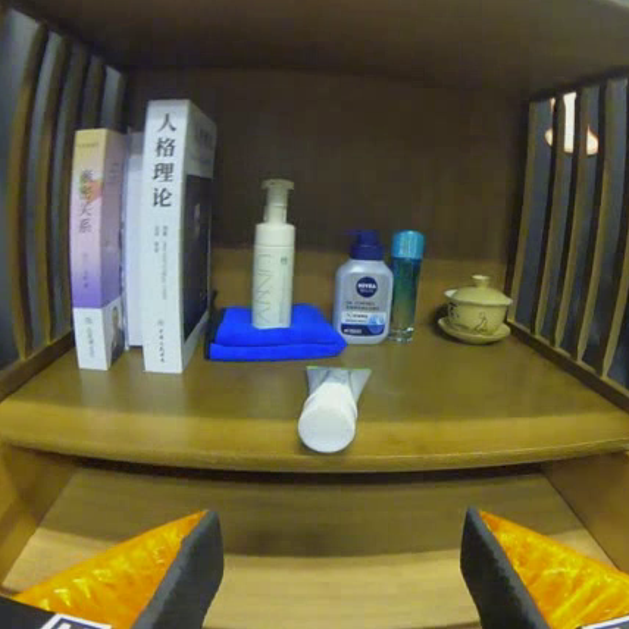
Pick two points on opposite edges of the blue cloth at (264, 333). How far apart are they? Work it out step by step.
Real size ≈ 12.1 cm
Edge pixels: (215, 336), (336, 330)
Size in the image = √((336 - 215)² + (336 - 330)²) = 121 px
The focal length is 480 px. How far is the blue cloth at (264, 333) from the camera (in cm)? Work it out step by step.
Distance from the camera = focal length × real size / size in the image = 480 × 12.1 / 121 = 48.0 cm
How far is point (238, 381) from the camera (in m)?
0.41
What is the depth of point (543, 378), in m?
0.47
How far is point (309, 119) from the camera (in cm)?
56.4
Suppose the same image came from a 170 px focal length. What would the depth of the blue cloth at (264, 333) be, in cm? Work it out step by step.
Distance from the camera = focal length × real size / size in the image = 170 × 12.1 / 121 = 17.0 cm
